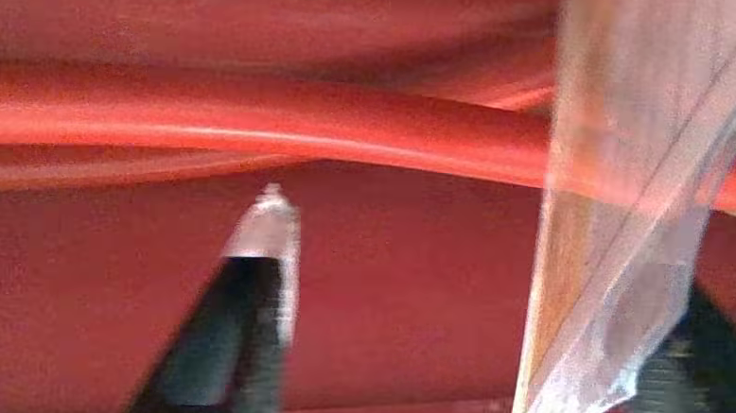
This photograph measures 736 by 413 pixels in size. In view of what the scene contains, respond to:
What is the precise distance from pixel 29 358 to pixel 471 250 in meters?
0.184

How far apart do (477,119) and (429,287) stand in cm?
9.7

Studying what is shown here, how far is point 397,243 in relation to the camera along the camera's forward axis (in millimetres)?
277

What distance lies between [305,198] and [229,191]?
0.033 meters

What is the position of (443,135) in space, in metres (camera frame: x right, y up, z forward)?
(0.024, 0.022, 0.194)

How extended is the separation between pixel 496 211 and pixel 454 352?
0.072 m

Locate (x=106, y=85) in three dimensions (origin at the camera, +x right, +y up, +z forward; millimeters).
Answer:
(-74, 34, 181)

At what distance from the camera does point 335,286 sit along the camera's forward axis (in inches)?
10.38

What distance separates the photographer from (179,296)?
25.0 cm

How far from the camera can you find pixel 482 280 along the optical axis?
10.90 inches

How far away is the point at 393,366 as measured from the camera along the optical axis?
9.98 inches

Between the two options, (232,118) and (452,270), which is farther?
(452,270)

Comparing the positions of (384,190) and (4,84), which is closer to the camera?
(4,84)

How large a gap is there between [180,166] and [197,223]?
2.7 centimetres

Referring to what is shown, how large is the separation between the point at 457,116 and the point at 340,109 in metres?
0.037

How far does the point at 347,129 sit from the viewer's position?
0.622 feet

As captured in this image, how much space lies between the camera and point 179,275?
0.833ft

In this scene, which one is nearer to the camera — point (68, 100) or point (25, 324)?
point (68, 100)

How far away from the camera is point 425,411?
0.248 meters

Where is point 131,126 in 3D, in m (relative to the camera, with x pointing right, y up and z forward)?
(-0.068, 0.023, 0.183)

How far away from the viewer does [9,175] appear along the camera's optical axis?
25.5cm
